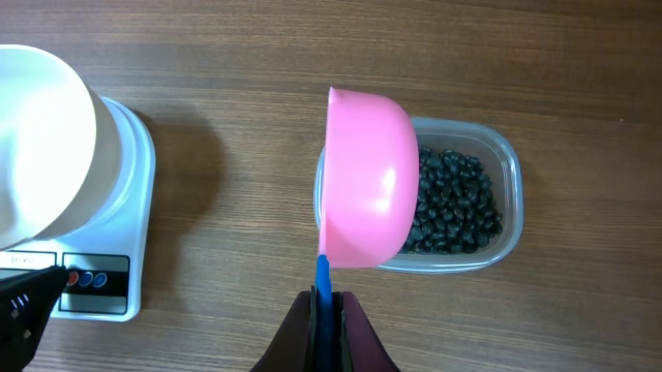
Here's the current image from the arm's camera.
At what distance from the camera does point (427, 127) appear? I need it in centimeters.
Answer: It's 27.5 cm away.
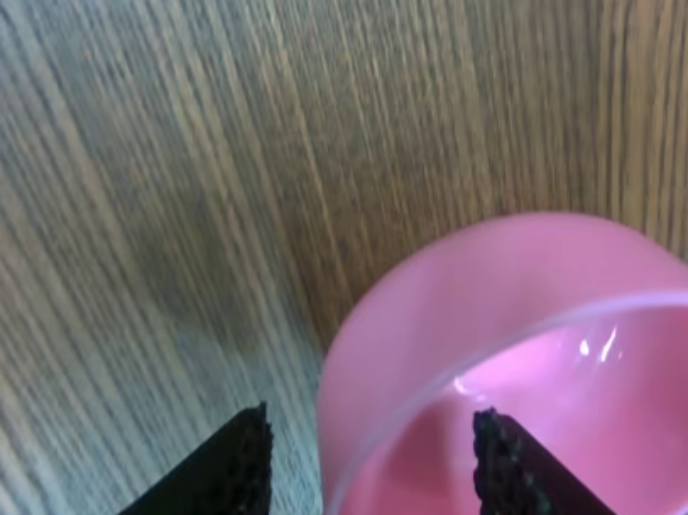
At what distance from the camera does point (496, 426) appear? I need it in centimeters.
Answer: It's 8.8 cm away.
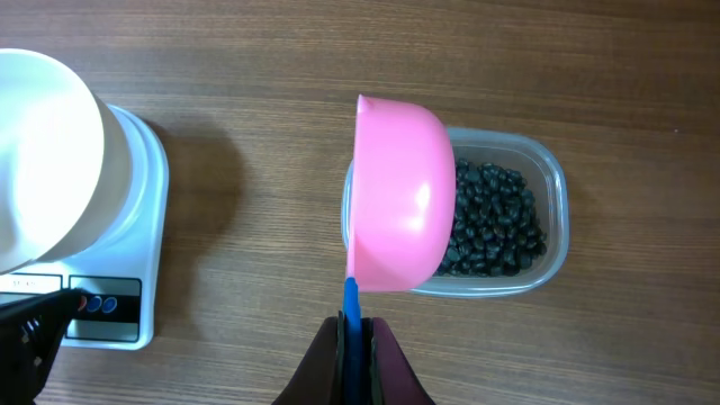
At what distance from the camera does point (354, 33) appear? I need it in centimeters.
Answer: It's 37.3 cm away.
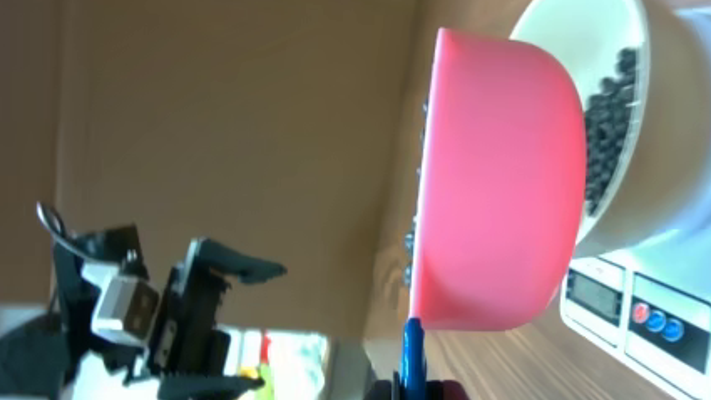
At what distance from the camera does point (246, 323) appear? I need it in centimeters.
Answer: It's 109.1 cm away.
